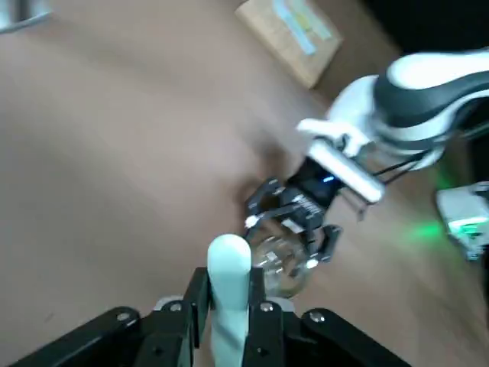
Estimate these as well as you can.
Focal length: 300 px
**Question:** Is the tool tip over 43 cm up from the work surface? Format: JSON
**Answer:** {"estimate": false}

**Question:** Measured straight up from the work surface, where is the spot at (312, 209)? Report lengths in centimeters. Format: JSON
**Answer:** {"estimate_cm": 8.4}

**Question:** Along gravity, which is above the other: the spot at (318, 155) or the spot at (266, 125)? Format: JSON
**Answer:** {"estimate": "spot at (318, 155)"}

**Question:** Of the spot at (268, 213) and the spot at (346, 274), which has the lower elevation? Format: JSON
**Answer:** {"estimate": "spot at (346, 274)"}

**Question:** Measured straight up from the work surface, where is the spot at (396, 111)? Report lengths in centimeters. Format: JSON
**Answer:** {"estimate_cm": 21.5}

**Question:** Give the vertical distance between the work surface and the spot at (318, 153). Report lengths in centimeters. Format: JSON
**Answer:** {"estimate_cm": 13.3}

